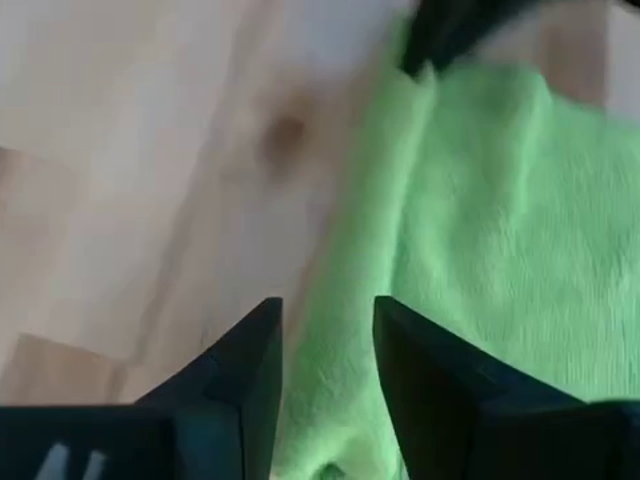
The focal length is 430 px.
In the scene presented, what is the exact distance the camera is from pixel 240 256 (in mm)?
166

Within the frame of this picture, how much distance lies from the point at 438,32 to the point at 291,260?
122mm

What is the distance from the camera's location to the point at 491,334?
17.9 centimetres

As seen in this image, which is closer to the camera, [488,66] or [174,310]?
[174,310]

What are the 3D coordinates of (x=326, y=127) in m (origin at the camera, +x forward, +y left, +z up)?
(0.192, -0.002, 0.050)

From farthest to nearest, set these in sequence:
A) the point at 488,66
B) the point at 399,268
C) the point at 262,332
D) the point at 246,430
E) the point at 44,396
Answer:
the point at 488,66
the point at 399,268
the point at 44,396
the point at 262,332
the point at 246,430

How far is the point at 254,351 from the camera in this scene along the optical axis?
0.245ft

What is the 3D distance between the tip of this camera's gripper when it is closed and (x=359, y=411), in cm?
6.6

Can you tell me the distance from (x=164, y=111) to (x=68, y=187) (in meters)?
0.050

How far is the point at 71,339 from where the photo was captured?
144 millimetres

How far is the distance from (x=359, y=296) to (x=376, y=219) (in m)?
0.034

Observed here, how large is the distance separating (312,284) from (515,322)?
85 millimetres

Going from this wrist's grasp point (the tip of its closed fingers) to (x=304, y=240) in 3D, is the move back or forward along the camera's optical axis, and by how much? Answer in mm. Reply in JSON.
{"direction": "forward", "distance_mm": 65}

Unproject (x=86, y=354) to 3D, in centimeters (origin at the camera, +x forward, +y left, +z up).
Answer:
(14.4, 8.1, -4.0)

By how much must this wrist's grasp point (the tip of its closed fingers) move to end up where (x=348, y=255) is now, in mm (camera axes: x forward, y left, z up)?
(66, -9, 13)

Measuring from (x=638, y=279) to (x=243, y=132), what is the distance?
7.35 inches

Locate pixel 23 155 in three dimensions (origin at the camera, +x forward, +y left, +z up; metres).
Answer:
(0.159, 0.115, 0.033)

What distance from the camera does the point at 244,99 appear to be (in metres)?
0.187

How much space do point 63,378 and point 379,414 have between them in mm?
112

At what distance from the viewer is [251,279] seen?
0.540ft

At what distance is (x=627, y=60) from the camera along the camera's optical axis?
245 mm

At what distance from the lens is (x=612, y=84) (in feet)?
0.780

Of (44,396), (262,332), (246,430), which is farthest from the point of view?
(44,396)

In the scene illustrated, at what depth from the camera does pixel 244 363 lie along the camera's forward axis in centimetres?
7.0

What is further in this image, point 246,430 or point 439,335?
point 439,335

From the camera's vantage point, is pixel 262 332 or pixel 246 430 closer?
pixel 246 430

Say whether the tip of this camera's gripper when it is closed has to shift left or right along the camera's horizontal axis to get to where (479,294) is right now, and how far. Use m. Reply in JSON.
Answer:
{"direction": "right", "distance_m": 0.063}
